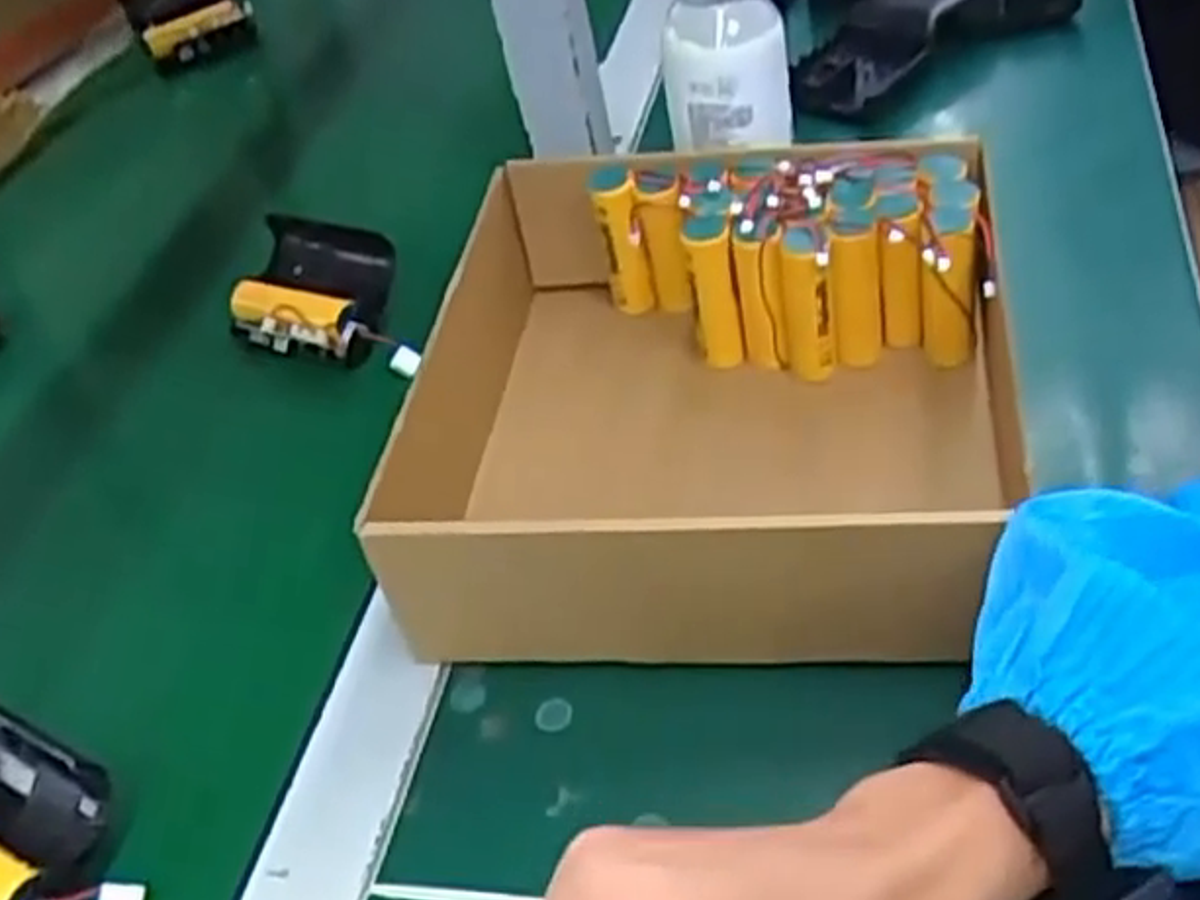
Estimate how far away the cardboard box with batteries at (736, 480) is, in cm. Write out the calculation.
Edges: (365, 493), (1028, 493)
Physical size: about 27.2 cm
Size in pixels = 1028 - 365 = 663 px
Focal length: about 1240 px
Distance from the camera = focal length * physical size / size in pixels = 1240 * 27.2 / 663 = 50.9 cm
